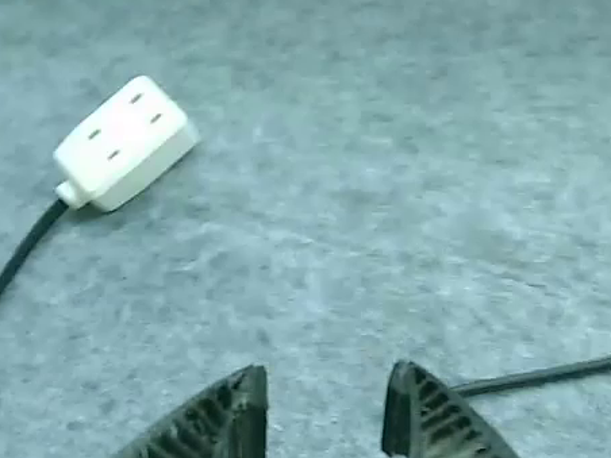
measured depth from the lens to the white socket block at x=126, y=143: 0.231 m
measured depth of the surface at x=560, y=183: 0.238 m
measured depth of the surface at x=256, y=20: 0.275 m
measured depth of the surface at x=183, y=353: 0.223 m
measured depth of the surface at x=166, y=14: 0.278 m
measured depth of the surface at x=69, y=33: 0.277 m
